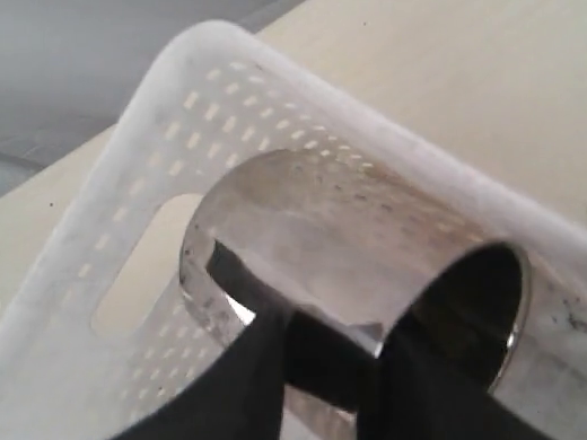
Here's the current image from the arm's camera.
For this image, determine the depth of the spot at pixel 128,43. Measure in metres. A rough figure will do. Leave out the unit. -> 0.70
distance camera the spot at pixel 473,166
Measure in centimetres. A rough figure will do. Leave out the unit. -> 17
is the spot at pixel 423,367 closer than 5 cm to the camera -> no
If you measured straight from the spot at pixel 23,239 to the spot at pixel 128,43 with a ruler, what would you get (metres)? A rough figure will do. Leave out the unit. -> 0.45
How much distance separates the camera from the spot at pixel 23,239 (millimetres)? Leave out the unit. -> 317
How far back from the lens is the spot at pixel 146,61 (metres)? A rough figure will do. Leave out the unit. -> 0.73
